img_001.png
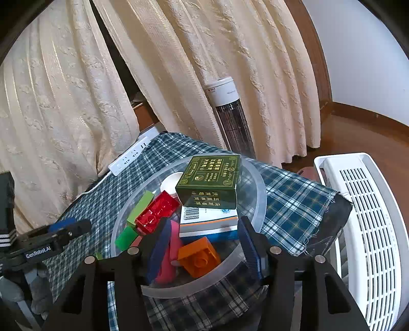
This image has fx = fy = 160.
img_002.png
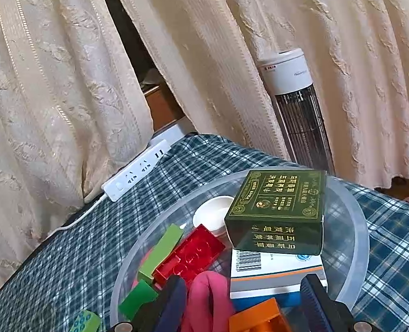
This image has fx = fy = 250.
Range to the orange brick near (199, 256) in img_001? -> 5.2 inches.
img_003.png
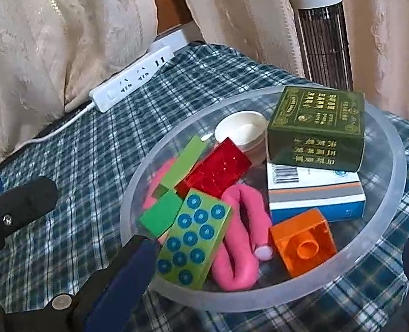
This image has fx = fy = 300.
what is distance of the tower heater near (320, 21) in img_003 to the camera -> 22.4 inches.
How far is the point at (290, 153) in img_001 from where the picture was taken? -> 43.8 inches.
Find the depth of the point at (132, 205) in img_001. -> 9.9 inches.
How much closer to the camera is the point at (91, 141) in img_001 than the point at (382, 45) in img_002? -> 11.4 inches.
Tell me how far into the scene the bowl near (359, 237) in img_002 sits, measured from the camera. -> 5.1 inches.
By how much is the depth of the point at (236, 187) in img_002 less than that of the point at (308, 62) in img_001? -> 17.7 inches.
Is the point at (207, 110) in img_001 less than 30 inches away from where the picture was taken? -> Yes.
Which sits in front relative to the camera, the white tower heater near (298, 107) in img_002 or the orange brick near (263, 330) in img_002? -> The orange brick.
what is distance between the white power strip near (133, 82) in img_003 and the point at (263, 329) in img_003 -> 20.0 inches.
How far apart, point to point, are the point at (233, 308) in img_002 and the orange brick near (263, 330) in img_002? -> 1.3 inches.
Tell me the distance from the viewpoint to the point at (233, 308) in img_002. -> 5.6 inches.
